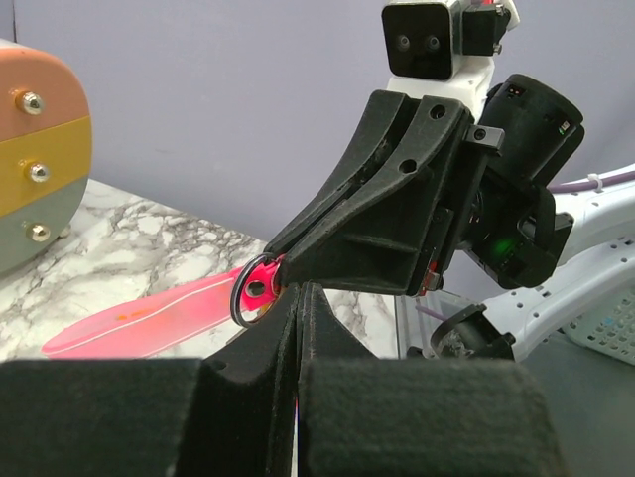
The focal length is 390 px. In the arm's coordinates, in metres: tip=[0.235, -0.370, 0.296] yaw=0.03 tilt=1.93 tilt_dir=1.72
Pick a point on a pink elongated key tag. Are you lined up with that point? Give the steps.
Pink elongated key tag: at (205, 298)
Spot straight below the gripper: below the picture
Error right in the picture: about -0.036 m
Error up in the picture: about 0.012 m
Picture right, in the arm's axes = (cos(yaw), sin(yaw)) = (cos(0.03), sin(0.03)) = (1.000, 0.030)
Picture up, in the arm's axes = (-sin(yaw), cos(yaw)) = (-0.030, 1.000)
Move = error right * picture right + error up * picture up = -0.036 * (1.000, 0.030) + 0.012 * (-0.030, 1.000) = (-0.036, 0.011) m
New position = tip + move = (0.235, -0.370) + (-0.036, 0.011) = (0.199, -0.359) m
Distance to move = sqrt((-0.036)^2 + 0.011^2) = 0.038 m
Lined up (within 0.02 m)? 0.038 >= 0.02, so no
